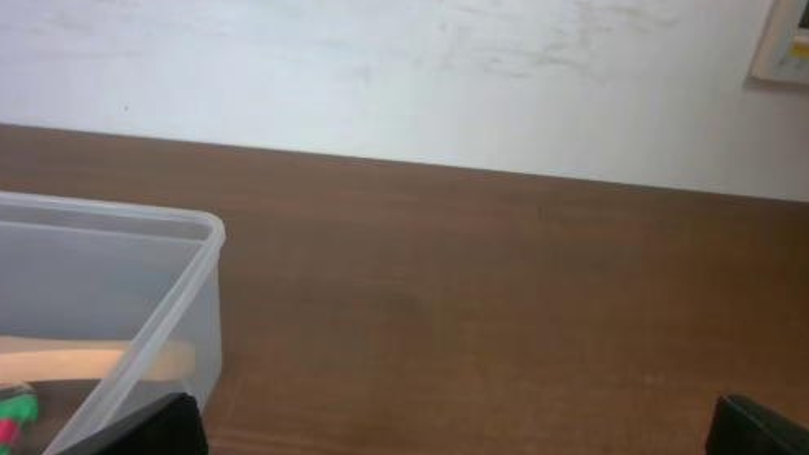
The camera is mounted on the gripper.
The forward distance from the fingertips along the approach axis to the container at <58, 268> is 19 cm.
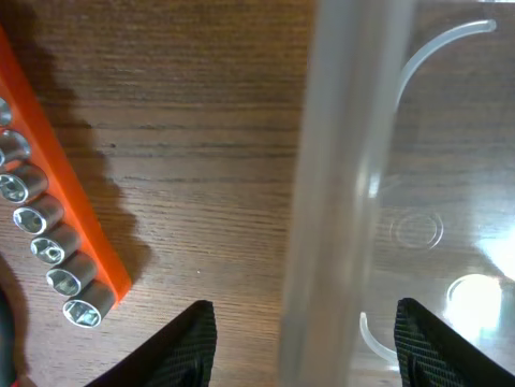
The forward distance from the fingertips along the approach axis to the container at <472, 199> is 5 cm.
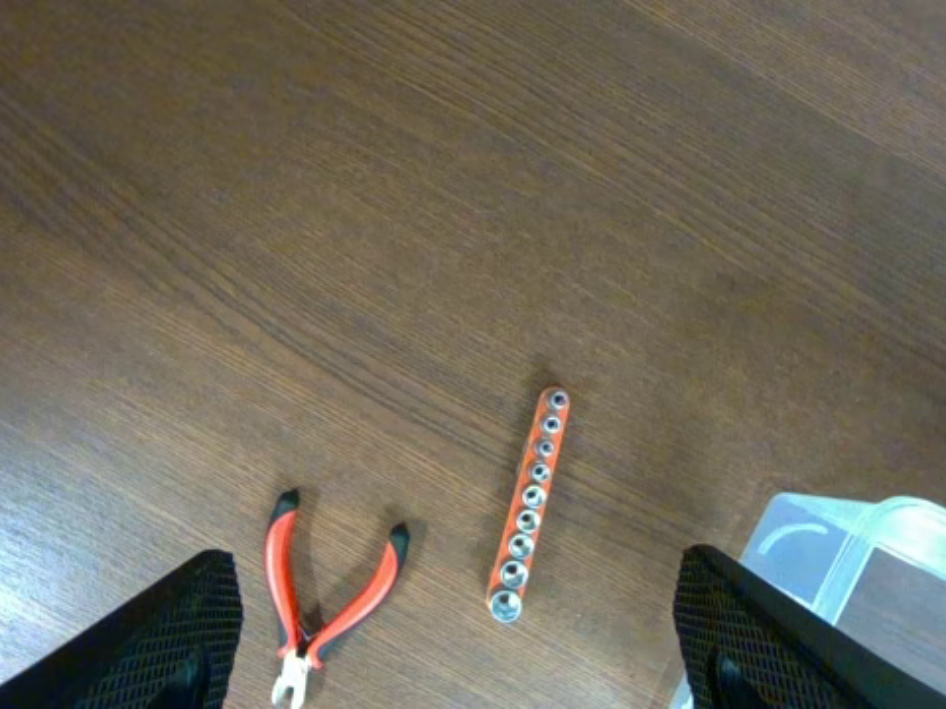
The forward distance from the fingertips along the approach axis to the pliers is 15 cm.
